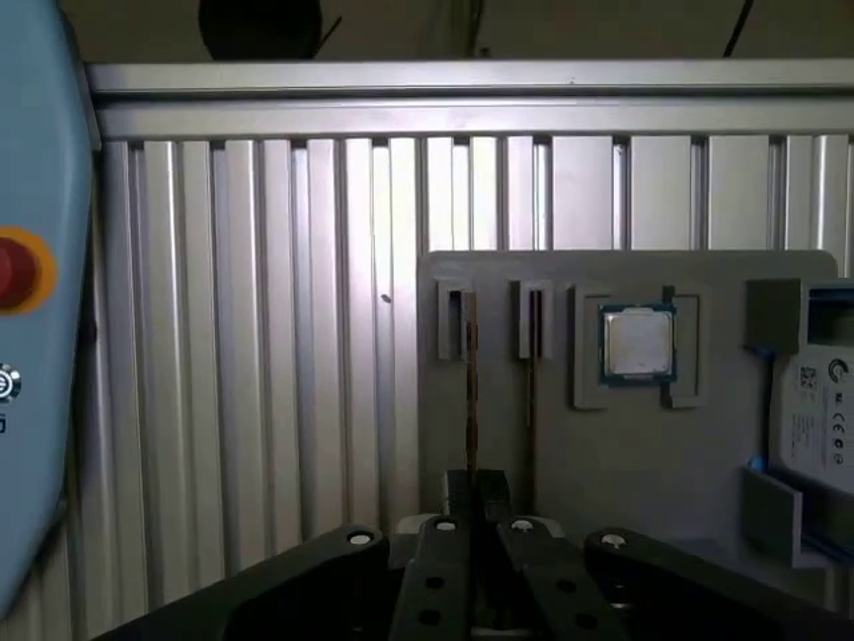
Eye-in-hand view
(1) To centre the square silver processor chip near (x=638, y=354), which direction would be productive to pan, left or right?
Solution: right
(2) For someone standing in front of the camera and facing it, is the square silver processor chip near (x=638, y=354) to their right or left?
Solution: left
